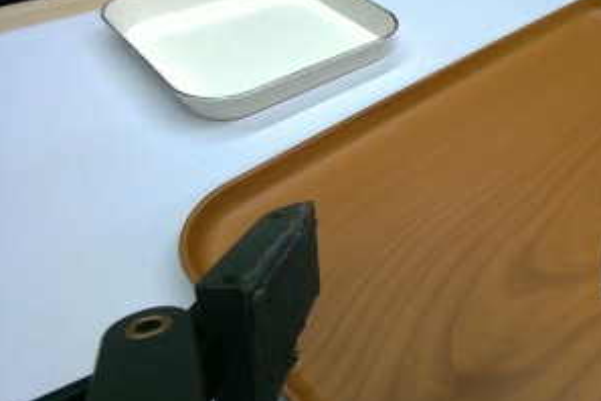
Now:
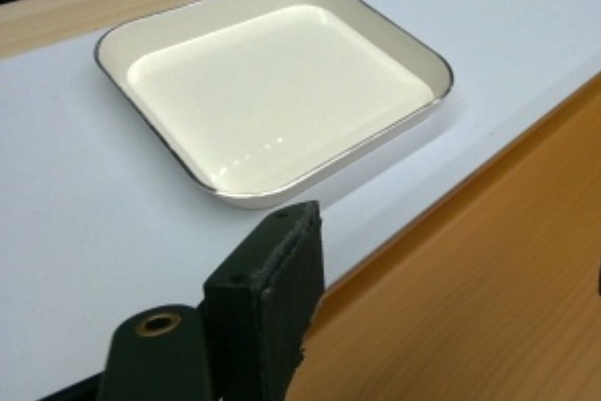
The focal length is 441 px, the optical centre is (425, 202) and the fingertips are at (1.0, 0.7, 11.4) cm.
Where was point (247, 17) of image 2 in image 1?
out of view
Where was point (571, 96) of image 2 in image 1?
[501, 38]
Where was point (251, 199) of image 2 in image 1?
[216, 101]
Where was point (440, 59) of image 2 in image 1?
[386, 12]
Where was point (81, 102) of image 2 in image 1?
[91, 53]
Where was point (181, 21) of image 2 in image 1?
out of view
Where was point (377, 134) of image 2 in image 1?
[328, 61]
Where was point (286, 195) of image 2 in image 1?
[248, 104]
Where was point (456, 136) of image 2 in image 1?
[402, 73]
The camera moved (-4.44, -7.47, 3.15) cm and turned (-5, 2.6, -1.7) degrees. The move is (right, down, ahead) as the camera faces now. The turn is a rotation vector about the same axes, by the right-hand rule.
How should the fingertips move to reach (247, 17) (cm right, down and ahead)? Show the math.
Match in image 1: out of view, so can't triangulate
Depth ≈ 28.8 cm
Right of the camera = (x − centre x) × depth / focal length = (247 − 425) × 28.8 / 441 = -11.6 cm
Down from the camera = (y − centre y) × depth / focal length = (17 − 202) × 28.8 / 441 = -12.1 cm
From the fingertips = (right, down, depth) − fingertips = (-11.6, -12.1, 28.8) − (1.0, 0.7, 11.4) = (-12.6, -12.8, 17.4) cm
Between the fingers? no
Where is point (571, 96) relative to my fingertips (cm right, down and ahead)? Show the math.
Match in image 1: (501, 38)
Lens distortion: small
Without the rotation = (501, 38) rotated by (5, -2.6, 1.7) degrees = (489, -4)
Parallax in y = -4 − 96 = -100 px
Pixels from centre = -4 − 202 = -206 px
Depth = (focal length × move down − pixels from centre × move ahead) / parallax = (441 × (-7.47) − (-206) × 3.15) / (-100) = (-3294.27 − (-648.9)) / (-100) = -2645.37 / (-100) = 26.5 cm
Right of the camera = (x − centre x) × depth / focal length = (571 − 425) × 26.5 / 441 = 8.8 cm
Down from the camera = (y − centre y) × depth / focal length = (96 − 202) × 26.5 / 441 = -6.4 cm
From the fingertips = (right, down, depth) − fingertips = (8.8, -6.4, 26.5) − (1.0, 0.7, 11.4) = (7.8, -7.1, 15.1) cm
Between the fingers? no
